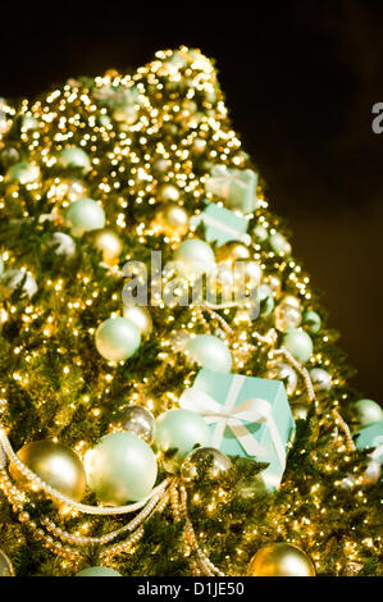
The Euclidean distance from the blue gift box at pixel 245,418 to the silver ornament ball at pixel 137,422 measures 0.2 m.
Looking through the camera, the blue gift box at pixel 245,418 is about 1.4 m away.
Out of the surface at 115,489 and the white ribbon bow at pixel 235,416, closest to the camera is the surface at 115,489.
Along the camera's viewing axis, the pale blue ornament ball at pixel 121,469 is 1.2 m out.
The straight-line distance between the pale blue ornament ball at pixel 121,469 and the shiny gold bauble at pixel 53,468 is 0.1 m.
